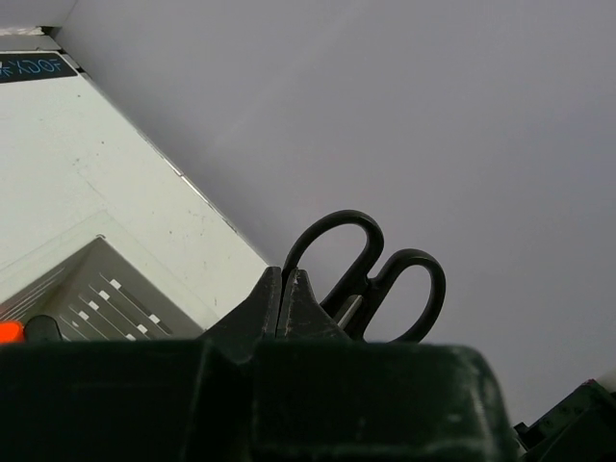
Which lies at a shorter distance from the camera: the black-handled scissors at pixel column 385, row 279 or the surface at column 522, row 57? the black-handled scissors at pixel column 385, row 279
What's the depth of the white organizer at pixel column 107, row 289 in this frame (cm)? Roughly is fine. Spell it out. twenty centimetres
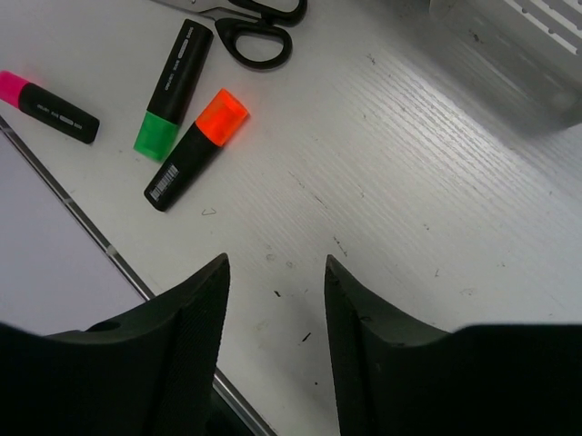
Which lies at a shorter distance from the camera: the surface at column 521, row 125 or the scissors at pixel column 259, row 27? the surface at column 521, row 125
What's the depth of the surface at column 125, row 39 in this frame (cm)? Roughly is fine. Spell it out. twenty-nine centimetres
